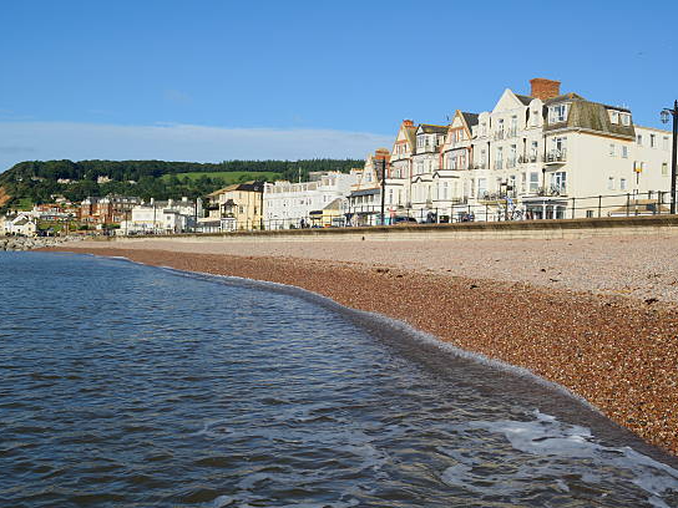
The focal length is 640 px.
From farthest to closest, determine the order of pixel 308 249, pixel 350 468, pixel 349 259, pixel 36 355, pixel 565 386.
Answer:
1. pixel 308 249
2. pixel 349 259
3. pixel 36 355
4. pixel 565 386
5. pixel 350 468

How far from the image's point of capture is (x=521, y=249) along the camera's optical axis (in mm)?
27046

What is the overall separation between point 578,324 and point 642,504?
620 cm

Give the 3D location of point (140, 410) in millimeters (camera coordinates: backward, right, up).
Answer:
(-8924, -2740, -2158)

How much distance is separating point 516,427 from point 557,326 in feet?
14.2

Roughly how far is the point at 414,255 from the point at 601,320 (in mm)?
18855

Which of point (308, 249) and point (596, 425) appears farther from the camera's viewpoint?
point (308, 249)

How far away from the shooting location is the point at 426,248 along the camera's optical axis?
33114 mm

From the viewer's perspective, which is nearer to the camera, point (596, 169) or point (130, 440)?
point (130, 440)

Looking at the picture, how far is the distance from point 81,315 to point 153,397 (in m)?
10.8

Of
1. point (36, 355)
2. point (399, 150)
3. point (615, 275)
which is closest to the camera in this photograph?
point (36, 355)

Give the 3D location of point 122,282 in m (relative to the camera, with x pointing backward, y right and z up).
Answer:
(-33.48, -11.17, -1.45)

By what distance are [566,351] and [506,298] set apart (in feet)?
15.3

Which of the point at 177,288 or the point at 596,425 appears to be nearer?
the point at 596,425

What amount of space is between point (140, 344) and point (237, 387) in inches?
189

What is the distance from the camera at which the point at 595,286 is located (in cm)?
1553

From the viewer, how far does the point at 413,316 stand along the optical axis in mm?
16083

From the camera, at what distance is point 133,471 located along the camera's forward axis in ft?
21.9

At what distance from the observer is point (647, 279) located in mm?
15532

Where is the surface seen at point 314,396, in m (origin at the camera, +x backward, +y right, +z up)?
(-9.62, -0.36, -2.14)

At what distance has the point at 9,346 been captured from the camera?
13720 millimetres

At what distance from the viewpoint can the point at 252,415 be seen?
8649 mm

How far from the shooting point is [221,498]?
5.99m
